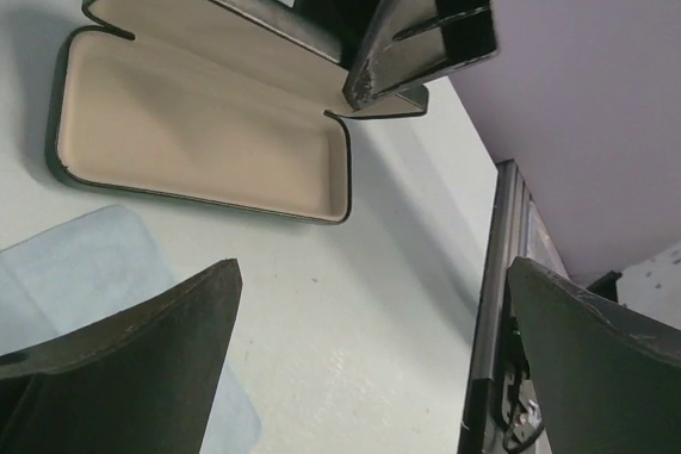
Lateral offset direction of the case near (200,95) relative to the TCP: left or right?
left
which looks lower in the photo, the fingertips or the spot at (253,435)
the spot at (253,435)
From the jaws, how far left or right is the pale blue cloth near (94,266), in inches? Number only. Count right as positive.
-4.5
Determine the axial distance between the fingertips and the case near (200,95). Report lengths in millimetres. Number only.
126
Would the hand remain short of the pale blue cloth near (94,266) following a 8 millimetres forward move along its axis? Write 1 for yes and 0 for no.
1
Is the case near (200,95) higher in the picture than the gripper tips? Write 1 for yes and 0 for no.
1
